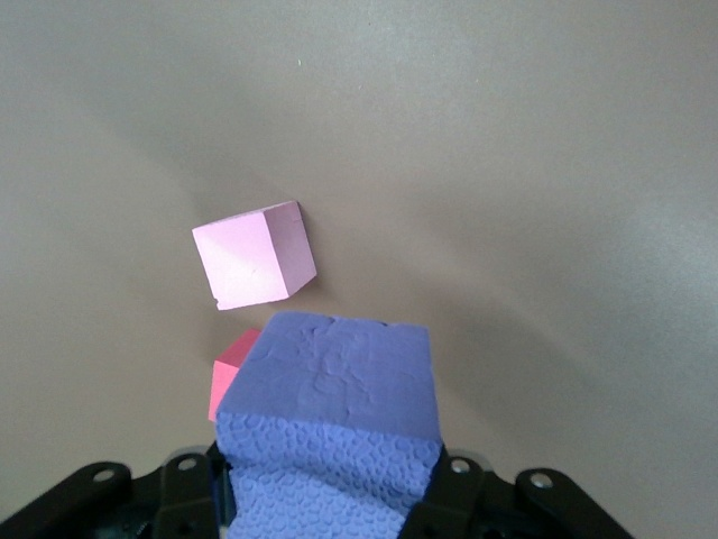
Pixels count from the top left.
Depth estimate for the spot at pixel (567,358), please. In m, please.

It's roughly 0.332 m from the lens.

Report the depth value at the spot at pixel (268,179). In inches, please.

13.6 in from the camera.

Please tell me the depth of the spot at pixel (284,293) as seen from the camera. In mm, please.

Estimated at 306 mm.

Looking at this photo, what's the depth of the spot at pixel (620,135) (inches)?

About 11.0 in.

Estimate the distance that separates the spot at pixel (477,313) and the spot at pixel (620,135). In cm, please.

Around 15.6 cm, point to point.

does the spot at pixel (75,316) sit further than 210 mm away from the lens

yes

